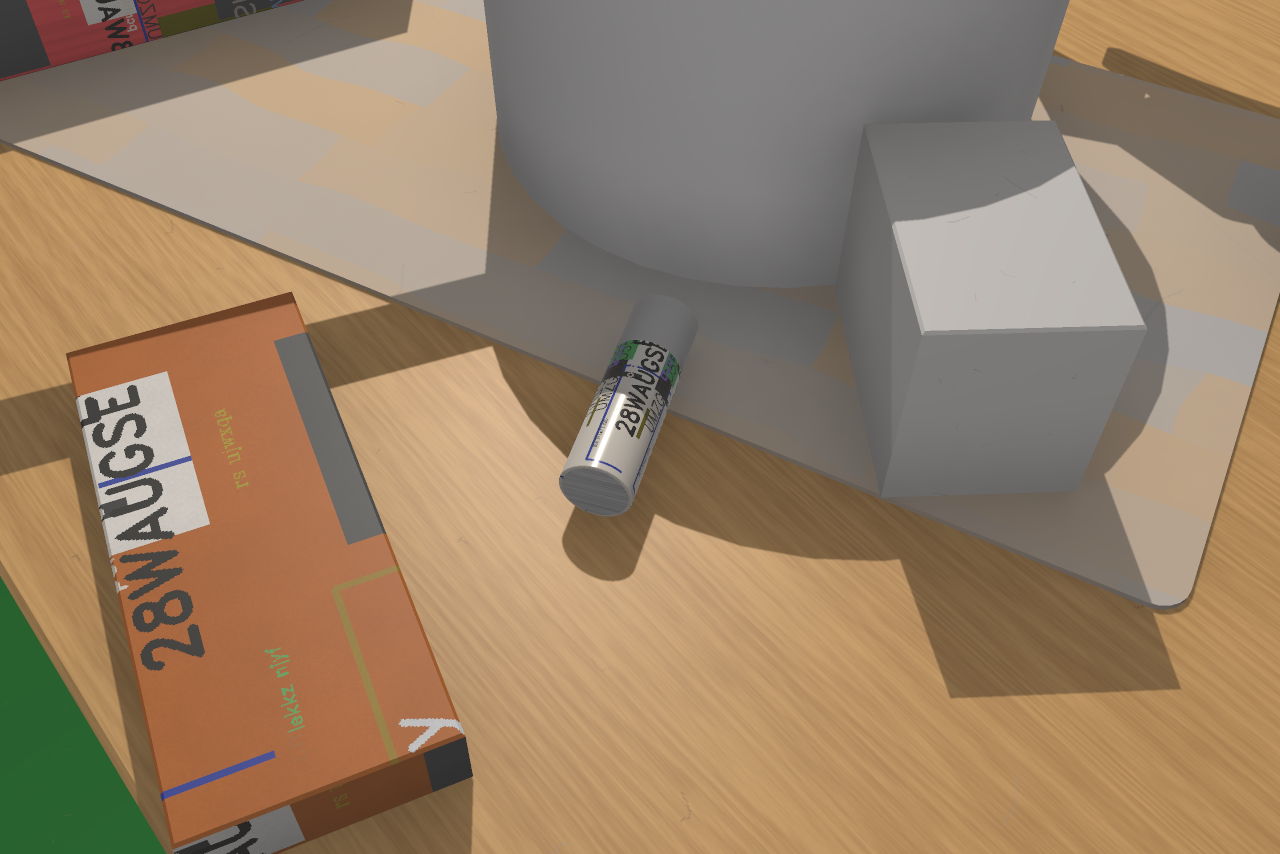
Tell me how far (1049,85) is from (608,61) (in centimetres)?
21.0

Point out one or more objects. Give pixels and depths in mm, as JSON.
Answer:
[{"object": "box", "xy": [257, 587], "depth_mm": 314}]

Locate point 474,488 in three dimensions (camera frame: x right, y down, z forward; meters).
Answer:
(-0.047, 0.017, 0.363)

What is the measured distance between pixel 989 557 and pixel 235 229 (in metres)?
0.267

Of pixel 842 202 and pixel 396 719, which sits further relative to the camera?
pixel 842 202

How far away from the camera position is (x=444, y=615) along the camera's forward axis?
33.5 cm

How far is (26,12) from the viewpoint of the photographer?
1.549ft

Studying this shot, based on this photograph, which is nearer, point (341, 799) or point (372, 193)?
point (341, 799)

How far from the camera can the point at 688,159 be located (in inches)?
15.02

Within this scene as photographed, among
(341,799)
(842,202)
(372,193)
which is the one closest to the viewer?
(341,799)

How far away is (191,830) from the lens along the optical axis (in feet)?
0.897

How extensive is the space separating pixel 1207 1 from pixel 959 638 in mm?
349

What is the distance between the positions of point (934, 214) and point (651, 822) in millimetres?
172

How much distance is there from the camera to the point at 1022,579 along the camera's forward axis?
345 mm

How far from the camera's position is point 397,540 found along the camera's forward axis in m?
0.350

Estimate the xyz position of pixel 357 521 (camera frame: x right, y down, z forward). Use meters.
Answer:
(-0.072, 0.024, 0.328)

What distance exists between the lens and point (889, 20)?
0.342m

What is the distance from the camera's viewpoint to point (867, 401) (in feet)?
1.221
